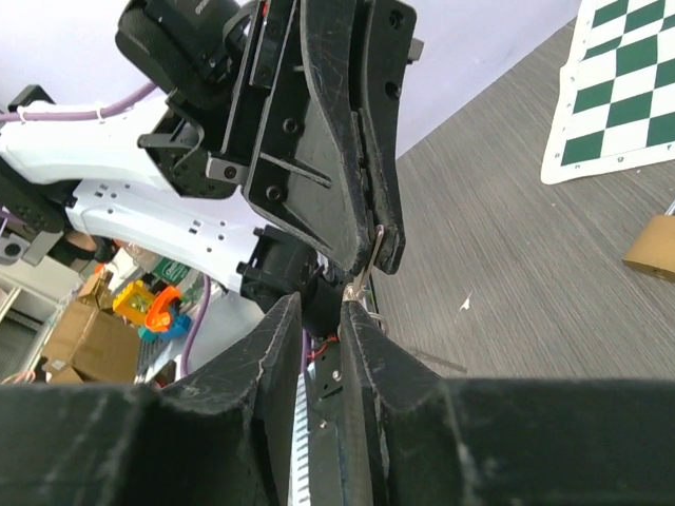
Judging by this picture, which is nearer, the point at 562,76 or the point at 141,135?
the point at 141,135

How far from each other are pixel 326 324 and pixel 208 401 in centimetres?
47.2

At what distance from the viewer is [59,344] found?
2.672 metres

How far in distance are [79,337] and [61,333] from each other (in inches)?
6.51

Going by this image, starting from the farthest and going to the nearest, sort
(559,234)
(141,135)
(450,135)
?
1. (450,135)
2. (559,234)
3. (141,135)

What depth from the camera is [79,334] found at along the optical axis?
2692 millimetres

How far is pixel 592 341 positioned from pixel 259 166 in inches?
11.46

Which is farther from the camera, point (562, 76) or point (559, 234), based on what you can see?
point (562, 76)

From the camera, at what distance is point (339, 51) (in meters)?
0.179

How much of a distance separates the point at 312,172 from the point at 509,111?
0.480m

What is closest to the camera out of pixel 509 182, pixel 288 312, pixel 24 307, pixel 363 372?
pixel 363 372

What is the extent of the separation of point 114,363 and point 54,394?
3.082 metres

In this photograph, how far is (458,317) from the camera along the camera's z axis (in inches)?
17.58

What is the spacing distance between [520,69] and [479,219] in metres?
0.248

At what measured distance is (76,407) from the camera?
0.107ft

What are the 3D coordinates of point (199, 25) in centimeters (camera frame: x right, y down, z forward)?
(-7.4, -12.2, 24.1)

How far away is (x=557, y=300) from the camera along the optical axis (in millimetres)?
386

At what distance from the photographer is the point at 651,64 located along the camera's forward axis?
1.491 feet

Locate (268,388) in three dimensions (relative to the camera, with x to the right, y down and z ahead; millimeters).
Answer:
(-13, 25, 85)

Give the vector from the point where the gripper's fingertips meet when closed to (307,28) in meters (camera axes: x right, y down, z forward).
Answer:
(-0.004, -0.103, 0.024)

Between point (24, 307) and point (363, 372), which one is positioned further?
point (24, 307)

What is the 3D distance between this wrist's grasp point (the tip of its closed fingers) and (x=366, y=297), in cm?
41.8

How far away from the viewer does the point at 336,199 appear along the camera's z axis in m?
0.163

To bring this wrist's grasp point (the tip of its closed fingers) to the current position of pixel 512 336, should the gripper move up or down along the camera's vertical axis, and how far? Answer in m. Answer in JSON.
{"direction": "down", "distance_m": 0.055}

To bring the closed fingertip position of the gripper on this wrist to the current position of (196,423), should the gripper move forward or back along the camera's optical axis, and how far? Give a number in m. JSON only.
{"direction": "back", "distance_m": 0.105}

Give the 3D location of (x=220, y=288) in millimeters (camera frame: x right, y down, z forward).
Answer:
(-228, 69, 883)

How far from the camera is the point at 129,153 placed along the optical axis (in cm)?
34.7
